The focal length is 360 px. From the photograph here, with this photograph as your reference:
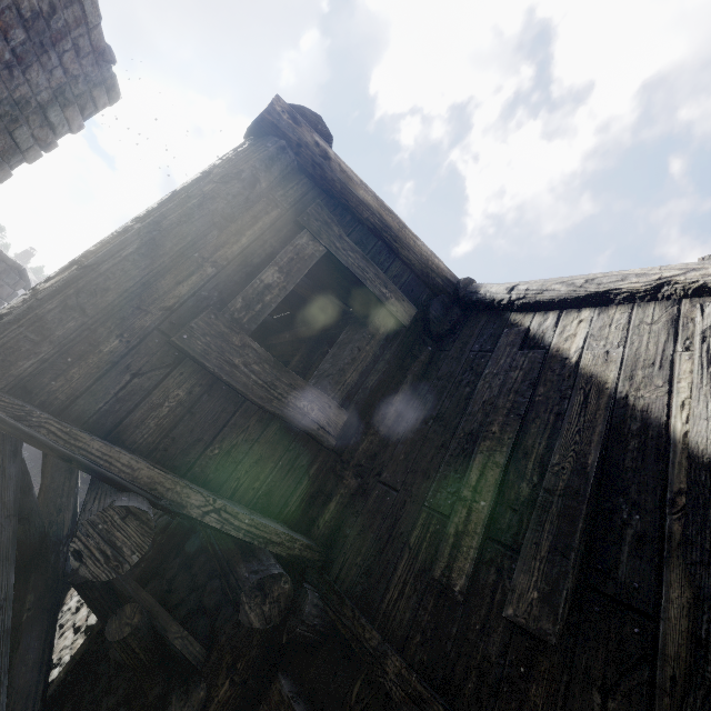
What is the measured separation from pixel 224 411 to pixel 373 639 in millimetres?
1517

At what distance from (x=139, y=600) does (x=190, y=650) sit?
2.13 feet

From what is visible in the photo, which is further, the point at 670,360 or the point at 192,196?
the point at 192,196

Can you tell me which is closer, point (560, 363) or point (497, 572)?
point (497, 572)

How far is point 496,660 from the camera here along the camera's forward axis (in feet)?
4.94

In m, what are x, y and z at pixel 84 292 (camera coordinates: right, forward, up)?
(-1.43, 1.88, 0.33)

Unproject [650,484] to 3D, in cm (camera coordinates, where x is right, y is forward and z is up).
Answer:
(129, 156, -57)

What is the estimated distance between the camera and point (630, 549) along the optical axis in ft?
4.79

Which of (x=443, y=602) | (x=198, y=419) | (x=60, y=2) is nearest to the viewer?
(x=443, y=602)

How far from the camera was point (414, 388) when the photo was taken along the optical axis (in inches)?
127

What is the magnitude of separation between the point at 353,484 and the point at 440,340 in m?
1.64

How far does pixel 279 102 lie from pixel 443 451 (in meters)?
2.80

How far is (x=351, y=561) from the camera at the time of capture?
229 centimetres

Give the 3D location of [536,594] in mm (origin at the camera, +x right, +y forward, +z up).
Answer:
(748, 1474, -992)

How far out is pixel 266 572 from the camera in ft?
6.81

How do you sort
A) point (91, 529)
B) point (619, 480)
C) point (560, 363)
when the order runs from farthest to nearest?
1. point (560, 363)
2. point (619, 480)
3. point (91, 529)

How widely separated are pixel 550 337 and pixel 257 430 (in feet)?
7.24

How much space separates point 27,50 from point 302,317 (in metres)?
7.55

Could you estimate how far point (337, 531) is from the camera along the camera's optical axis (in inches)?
100

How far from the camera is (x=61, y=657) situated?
3.88 m

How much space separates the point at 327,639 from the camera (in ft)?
6.91

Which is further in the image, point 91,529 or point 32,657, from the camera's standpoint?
point 32,657

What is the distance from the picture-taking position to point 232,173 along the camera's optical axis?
7.87 ft
